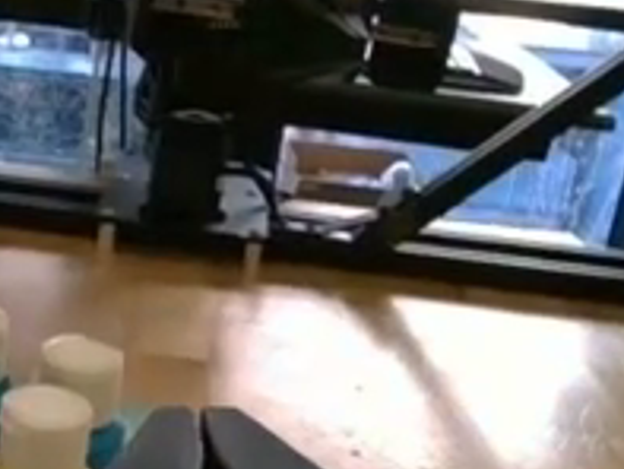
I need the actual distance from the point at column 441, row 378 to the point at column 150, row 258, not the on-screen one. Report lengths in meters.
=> Around 0.229 m.
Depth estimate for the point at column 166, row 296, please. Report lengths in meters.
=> Around 0.659 m.
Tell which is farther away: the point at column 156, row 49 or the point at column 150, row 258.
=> The point at column 150, row 258.
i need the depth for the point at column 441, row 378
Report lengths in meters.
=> Around 0.616 m.
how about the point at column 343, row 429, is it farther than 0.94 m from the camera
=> No.
